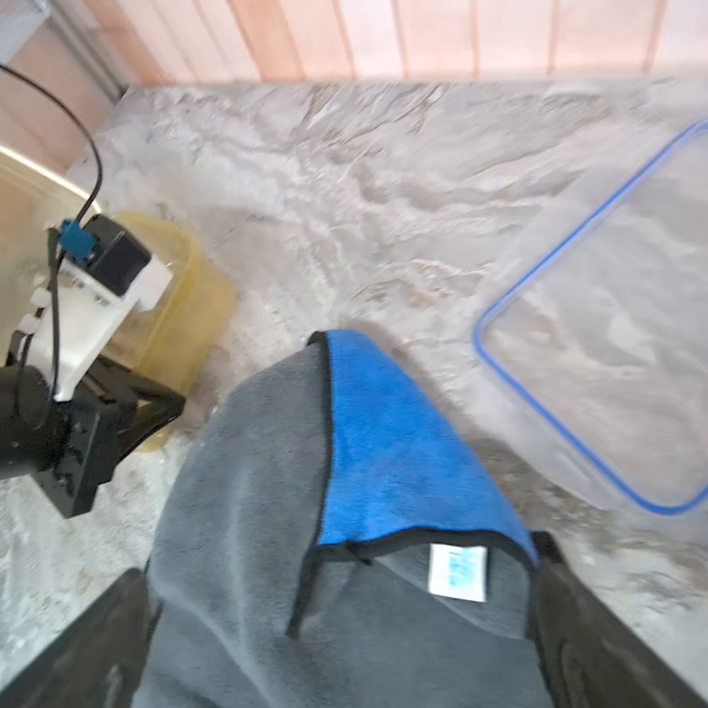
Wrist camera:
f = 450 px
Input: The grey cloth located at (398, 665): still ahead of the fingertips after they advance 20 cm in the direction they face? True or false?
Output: False
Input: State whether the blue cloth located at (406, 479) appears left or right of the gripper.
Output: Easy: right.
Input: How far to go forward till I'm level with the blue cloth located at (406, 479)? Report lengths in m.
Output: 0.129 m in the pointing direction.
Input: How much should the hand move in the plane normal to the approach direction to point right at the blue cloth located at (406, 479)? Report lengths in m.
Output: Go 0.031 m to the right and 0.090 m down.
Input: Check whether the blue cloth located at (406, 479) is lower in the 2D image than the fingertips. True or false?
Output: False.
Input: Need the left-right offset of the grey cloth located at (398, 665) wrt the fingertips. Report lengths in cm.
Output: 2.6 cm to the right, roughly.
